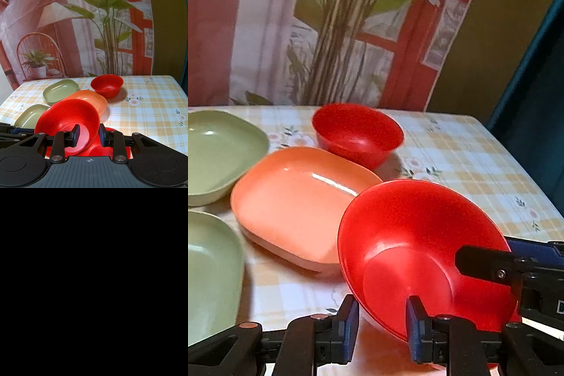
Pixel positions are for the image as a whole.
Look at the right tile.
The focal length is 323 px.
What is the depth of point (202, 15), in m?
0.374
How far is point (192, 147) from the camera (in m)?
0.341
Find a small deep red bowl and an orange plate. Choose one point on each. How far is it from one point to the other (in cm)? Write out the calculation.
Small deep red bowl: at (359, 134), depth ≈ 44.0 cm
Orange plate: at (296, 202), depth ≈ 33.3 cm
Difference in the image plane ≈ 12.0 cm
Depth difference = 44.0 - 33.3 = 10.7 cm
Straight-line distance = √(difference in the image plane² + depth difference²) = √(12.0² + 10.7²) = 16.1 cm
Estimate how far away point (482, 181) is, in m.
0.479
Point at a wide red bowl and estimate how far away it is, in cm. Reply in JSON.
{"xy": [417, 254], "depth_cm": 22.3}
